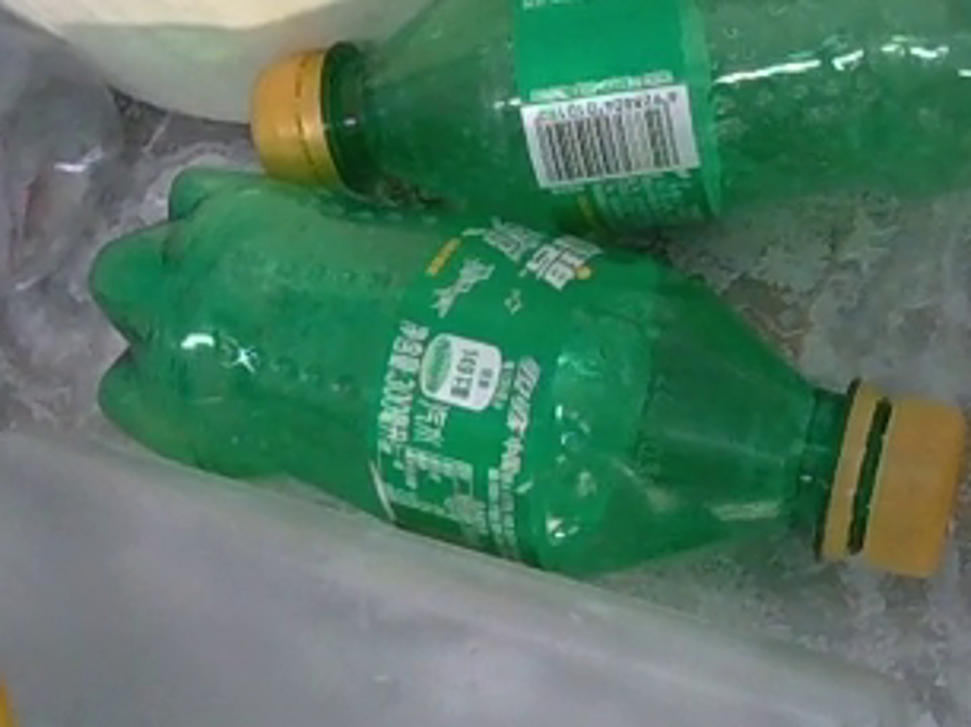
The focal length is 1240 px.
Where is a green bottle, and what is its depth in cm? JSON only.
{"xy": [541, 398], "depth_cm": 20.1}
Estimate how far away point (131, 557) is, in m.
0.208
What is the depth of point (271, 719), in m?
0.195
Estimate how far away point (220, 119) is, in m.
0.300
